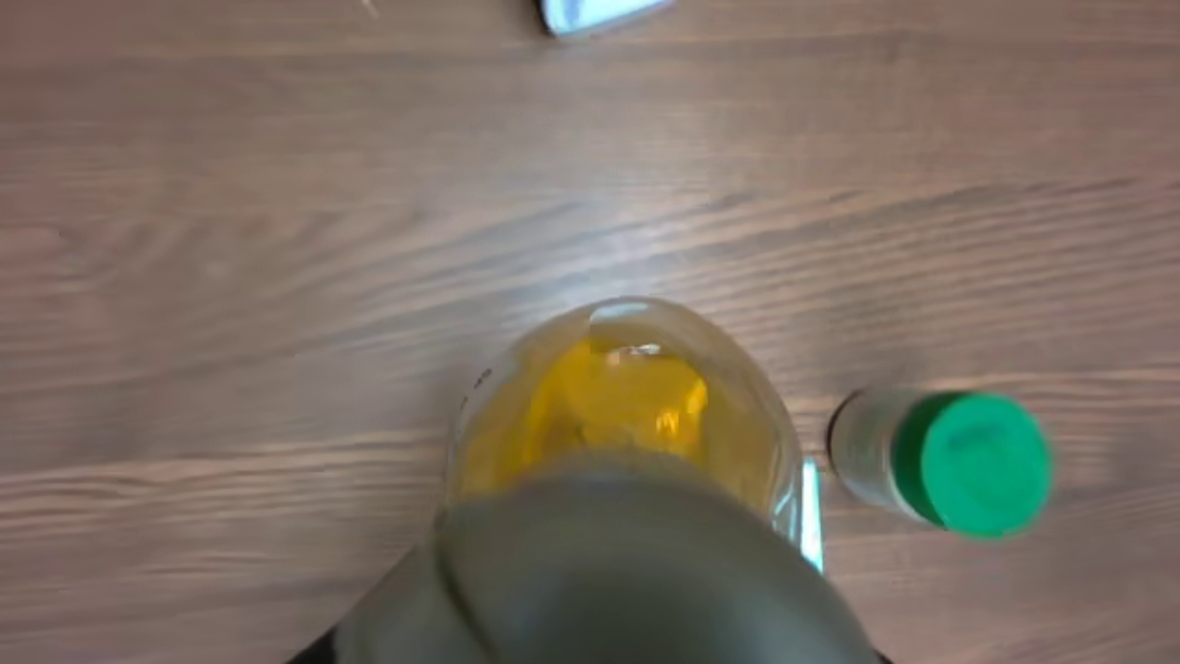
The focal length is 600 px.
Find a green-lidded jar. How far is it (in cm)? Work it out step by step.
Pixel: (941, 452)
Opposite edges: (938, 527), (942, 392)
Apparent size = sqrt((942 - 938)^2 + (527 - 392)^2) = 135 px
True size ≈ 6.2 cm
Depth = focal length * true size / apparent size = 600 * 6.2 / 135 = 27.6 cm
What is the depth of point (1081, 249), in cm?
38.2
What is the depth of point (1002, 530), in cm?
27.3
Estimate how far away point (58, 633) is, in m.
0.29
